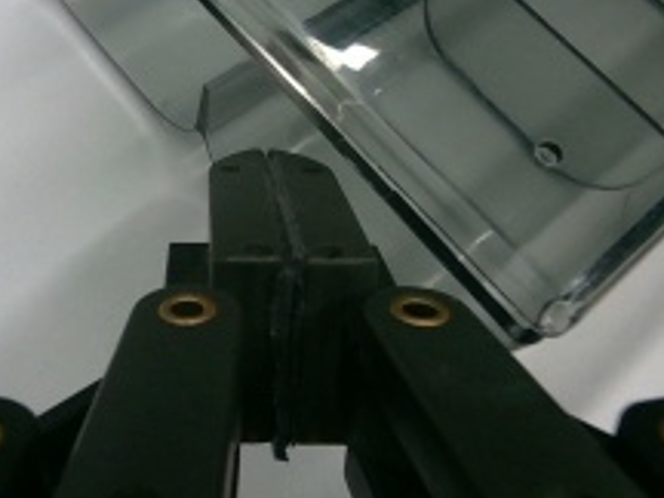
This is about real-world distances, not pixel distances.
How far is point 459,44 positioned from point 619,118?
39 millimetres

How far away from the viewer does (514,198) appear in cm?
14.8

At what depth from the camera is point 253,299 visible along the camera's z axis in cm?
8.2

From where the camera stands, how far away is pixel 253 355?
8.3 centimetres

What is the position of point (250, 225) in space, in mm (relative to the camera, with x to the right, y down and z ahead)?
(-11, -3, 91)

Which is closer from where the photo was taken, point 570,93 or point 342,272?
point 342,272

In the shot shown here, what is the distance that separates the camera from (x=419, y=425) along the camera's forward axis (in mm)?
64

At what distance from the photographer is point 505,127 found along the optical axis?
154mm

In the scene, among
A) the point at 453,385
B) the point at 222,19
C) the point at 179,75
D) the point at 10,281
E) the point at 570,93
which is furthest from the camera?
the point at 570,93

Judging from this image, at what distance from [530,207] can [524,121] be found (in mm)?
21

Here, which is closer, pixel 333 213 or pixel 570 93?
pixel 333 213

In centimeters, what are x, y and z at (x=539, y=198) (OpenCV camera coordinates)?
(4.3, -1.1, 14.9)

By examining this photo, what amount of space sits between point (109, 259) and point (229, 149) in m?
0.034

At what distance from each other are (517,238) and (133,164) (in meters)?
0.080

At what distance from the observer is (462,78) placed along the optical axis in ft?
0.514

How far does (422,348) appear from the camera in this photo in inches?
2.84

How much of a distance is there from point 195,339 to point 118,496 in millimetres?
22

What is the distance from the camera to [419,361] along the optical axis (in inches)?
2.77

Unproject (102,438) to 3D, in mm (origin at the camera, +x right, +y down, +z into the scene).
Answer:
(-20, 16, 56)

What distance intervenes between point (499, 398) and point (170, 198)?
0.275 feet

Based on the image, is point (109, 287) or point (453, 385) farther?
point (109, 287)

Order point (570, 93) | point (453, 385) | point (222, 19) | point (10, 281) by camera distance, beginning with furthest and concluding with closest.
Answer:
point (570, 93), point (10, 281), point (222, 19), point (453, 385)

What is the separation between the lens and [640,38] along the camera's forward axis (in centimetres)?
17.4
